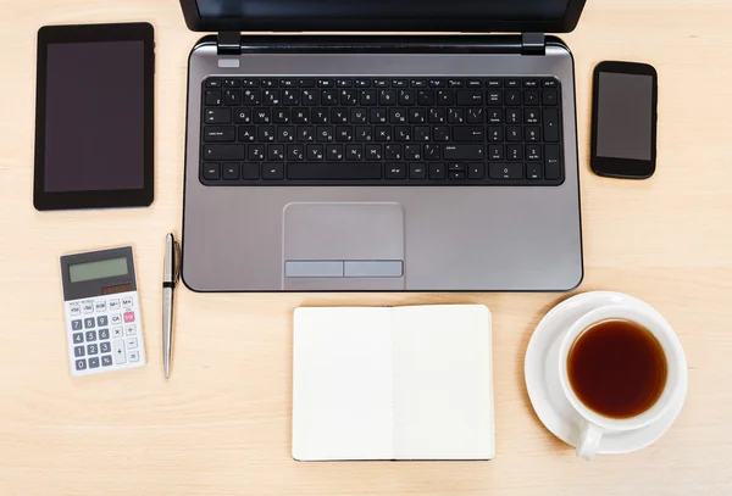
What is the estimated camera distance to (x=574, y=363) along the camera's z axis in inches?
25.1

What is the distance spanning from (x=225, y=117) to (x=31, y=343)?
319 mm

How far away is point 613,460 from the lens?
0.66 meters

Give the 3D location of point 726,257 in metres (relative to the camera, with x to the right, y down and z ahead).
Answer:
(0.39, 0.01, 0.70)

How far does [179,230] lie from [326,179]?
173 mm

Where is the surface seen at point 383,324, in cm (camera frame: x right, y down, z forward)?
(2, 8, 67)

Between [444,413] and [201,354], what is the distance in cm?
26

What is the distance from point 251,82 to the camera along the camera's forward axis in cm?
71

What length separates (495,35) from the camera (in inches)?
28.6

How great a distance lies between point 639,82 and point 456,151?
0.23 meters

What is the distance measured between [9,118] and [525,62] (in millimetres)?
586

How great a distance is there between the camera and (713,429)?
0.67m

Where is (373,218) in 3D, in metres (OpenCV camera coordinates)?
(0.01, -0.03, 0.69)

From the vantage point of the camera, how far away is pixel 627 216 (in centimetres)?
71

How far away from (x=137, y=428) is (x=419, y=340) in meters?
0.31

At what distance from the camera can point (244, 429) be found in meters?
0.67

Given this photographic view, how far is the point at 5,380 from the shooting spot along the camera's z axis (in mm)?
679

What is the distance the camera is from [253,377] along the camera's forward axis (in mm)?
680
